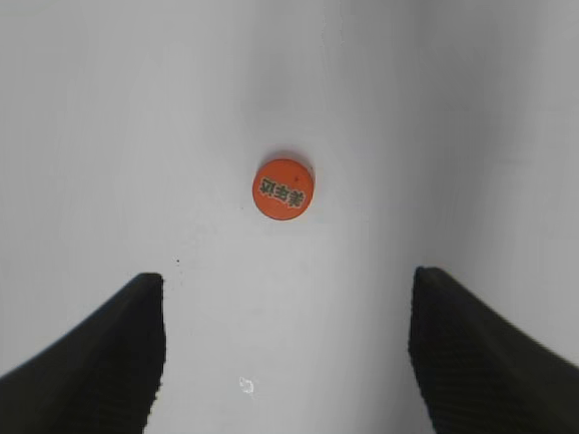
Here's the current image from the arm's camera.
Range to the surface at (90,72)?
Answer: About 23.3 cm.
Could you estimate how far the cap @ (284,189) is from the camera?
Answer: About 22.6 cm.
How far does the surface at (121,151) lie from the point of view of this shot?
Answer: About 24.1 cm.
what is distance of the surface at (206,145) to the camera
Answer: About 23.7 cm.
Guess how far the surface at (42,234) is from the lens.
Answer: About 25.5 cm.
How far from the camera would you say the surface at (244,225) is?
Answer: About 24.5 cm.
